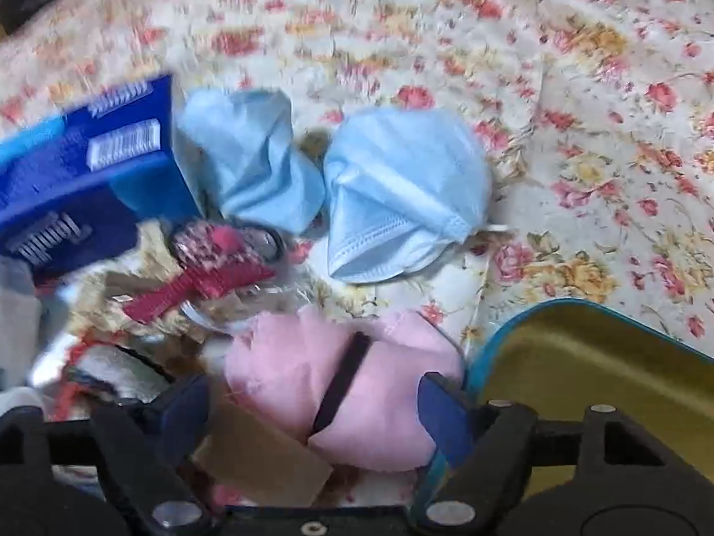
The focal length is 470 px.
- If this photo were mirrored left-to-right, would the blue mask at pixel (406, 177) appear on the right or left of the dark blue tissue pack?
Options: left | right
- left
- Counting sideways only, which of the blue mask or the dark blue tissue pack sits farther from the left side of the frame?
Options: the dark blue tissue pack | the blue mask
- the blue mask
